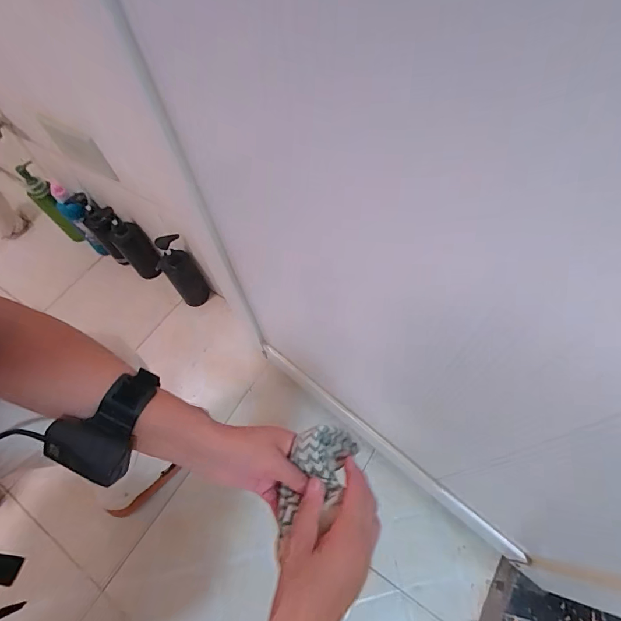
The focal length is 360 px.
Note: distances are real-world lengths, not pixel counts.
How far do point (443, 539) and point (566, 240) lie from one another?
0.584 metres

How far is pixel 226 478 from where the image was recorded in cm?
35.7

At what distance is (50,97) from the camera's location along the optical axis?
2.003ft

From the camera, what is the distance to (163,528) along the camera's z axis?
72.9 centimetres

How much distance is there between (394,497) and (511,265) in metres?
0.516

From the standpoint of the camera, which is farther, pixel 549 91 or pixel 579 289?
pixel 579 289

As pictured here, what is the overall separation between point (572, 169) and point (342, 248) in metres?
0.229

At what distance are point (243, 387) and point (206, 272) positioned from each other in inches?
11.23

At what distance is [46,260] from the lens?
1.121m

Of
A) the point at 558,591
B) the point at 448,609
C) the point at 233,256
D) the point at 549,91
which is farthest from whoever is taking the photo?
the point at 448,609

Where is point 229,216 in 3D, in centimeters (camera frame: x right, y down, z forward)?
(-9.5, -10.9, 42.4)

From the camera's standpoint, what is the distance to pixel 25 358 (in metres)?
0.329

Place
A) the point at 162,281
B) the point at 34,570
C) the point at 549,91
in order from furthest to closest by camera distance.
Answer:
the point at 162,281, the point at 34,570, the point at 549,91

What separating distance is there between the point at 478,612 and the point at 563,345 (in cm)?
50.1

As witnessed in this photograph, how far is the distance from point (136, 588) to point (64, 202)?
838 millimetres

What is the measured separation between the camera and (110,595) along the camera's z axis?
67.7 cm

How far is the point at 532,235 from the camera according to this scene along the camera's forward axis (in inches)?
14.40

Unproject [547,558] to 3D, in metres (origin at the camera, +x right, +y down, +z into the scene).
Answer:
(0.334, 0.349, 0.513)

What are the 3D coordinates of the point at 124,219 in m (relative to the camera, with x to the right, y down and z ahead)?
(-0.453, -0.221, 0.888)

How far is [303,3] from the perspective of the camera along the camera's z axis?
16.1 cm

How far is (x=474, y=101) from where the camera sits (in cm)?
22.6

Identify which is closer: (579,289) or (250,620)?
(579,289)

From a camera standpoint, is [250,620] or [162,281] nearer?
[250,620]
